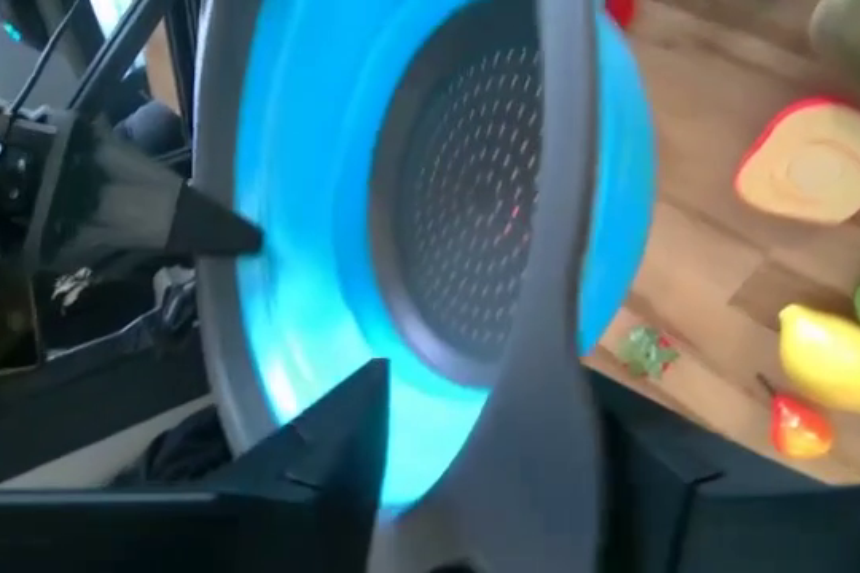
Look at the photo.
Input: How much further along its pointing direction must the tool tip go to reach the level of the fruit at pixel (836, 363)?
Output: 12.3 centimeters
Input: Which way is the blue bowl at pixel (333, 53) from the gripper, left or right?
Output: Left
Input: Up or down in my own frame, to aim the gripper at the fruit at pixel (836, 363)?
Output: Down
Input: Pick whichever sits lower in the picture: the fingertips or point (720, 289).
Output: The fingertips
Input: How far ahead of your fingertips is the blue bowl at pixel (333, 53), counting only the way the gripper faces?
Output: 9.6 centimeters
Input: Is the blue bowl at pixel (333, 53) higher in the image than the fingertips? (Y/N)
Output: Y
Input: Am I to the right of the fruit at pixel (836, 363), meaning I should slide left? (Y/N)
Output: N
